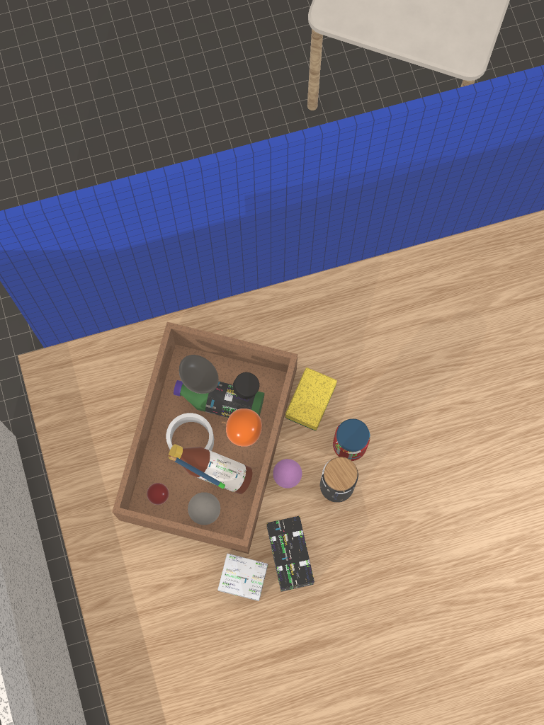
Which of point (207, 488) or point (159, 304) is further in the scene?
point (159, 304)

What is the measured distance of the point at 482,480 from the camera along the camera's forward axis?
2565 mm

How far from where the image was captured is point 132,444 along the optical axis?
2.461 m

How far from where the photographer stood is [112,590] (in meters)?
2.513

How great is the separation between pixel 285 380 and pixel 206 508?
287 millimetres

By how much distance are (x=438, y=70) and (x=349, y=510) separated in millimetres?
1127

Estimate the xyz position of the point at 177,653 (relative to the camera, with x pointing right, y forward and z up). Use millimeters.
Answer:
(-180, 2483, -552)

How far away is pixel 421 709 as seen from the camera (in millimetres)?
2458

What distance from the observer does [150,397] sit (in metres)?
2.483

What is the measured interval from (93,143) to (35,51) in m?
0.318

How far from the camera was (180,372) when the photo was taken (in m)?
2.501

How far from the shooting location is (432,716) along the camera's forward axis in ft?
8.053

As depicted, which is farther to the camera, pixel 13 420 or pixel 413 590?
pixel 13 420

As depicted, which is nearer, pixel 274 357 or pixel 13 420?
pixel 274 357

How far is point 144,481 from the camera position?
8.405ft

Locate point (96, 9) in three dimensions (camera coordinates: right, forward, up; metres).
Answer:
(-0.482, 3.596, 0.971)

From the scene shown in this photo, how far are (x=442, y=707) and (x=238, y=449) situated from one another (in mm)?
626
